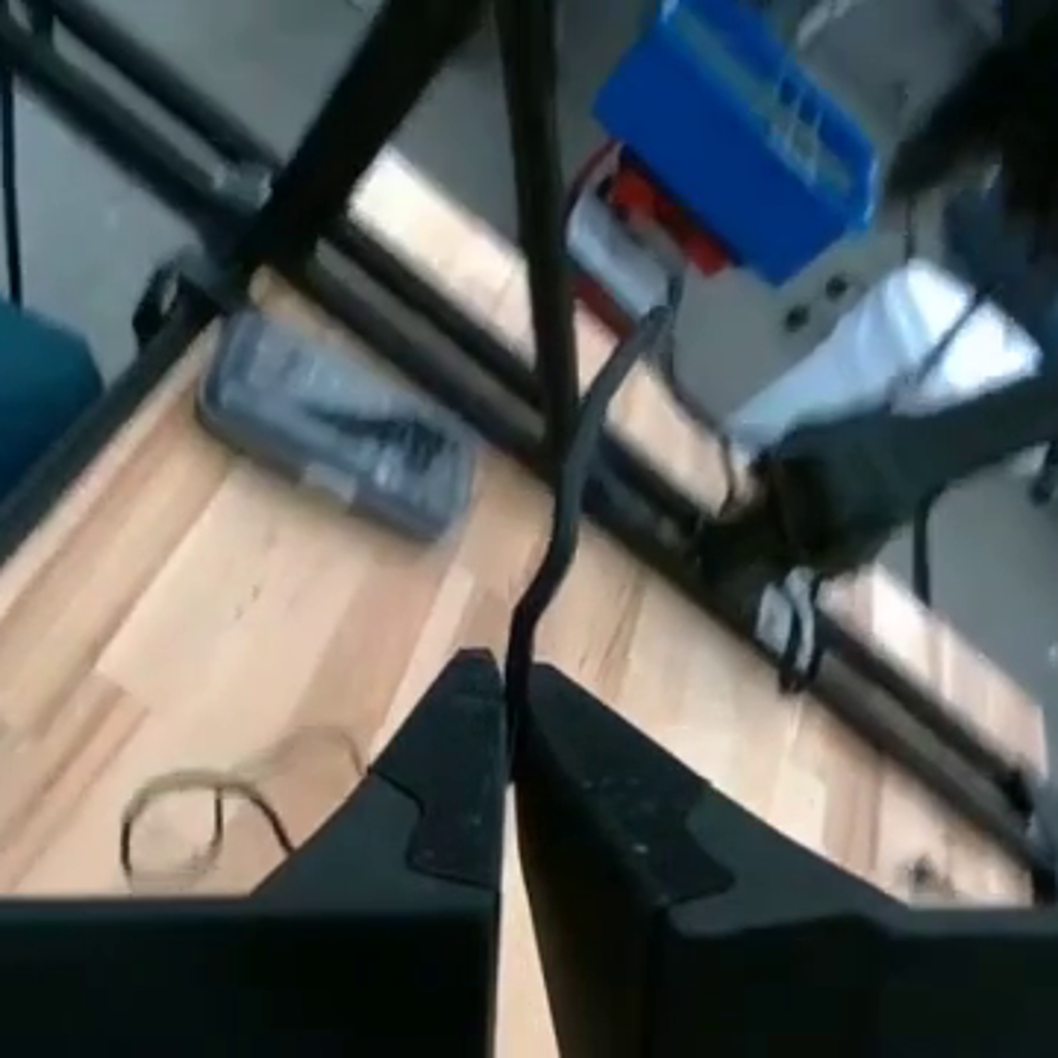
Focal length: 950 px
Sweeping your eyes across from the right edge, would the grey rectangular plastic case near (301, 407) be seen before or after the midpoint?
after
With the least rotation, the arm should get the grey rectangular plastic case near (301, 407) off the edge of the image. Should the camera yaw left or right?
right
